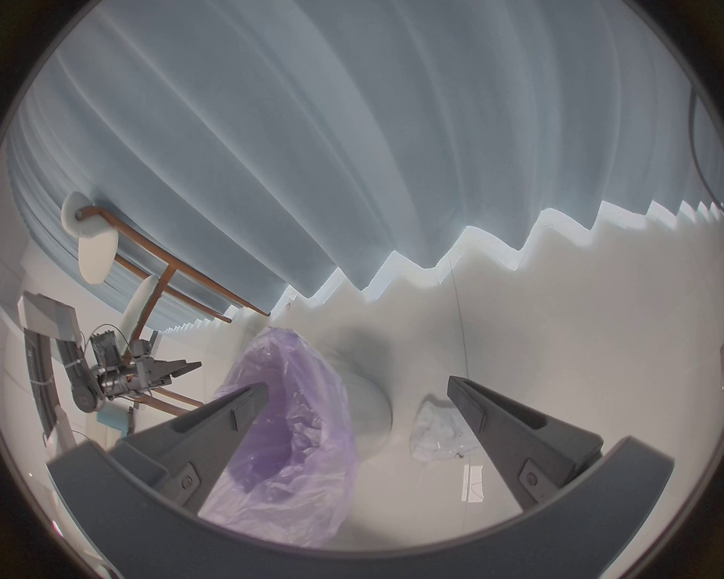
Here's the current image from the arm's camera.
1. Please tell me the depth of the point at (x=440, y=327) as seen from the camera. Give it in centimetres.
37.6 cm
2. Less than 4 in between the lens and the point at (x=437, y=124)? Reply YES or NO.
NO
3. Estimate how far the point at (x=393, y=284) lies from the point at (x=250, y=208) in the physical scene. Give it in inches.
15.2 in
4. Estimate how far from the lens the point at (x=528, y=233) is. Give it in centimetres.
29.0 cm
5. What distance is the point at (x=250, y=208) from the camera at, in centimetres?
38.4 cm
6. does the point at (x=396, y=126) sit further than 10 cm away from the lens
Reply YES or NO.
YES
